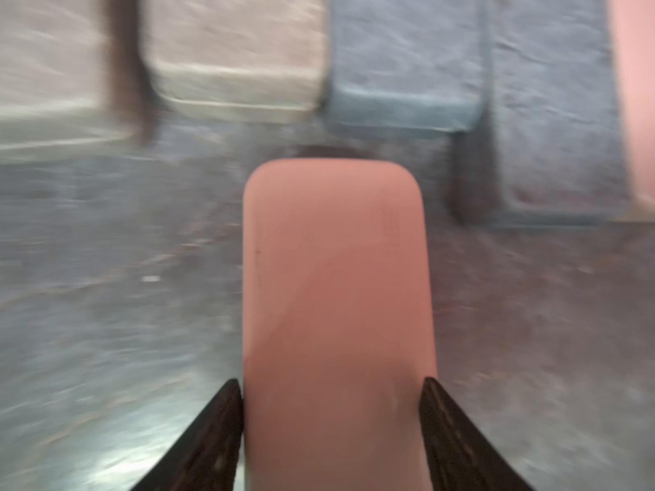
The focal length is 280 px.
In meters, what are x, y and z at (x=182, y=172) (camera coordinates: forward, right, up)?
(0.125, -0.066, 0.031)

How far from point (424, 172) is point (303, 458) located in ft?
0.407

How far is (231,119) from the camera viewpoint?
0.126 meters

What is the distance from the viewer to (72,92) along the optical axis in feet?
0.297

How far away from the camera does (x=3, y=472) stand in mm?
107

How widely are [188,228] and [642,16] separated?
232 millimetres

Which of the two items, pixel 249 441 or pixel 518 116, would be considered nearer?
pixel 249 441

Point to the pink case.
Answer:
[338, 296]

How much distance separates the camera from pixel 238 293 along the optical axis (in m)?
0.123

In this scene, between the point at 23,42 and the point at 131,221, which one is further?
the point at 131,221

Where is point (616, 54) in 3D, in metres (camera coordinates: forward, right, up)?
(0.122, 0.131, 0.081)

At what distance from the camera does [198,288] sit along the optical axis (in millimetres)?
122

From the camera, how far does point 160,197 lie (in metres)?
0.123

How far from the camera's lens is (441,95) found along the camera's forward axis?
0.108 meters

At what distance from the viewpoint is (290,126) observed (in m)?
0.133

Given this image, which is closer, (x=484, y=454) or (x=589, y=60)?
(x=484, y=454)

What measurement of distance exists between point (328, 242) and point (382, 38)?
78 mm

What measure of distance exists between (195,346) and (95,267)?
0.052m
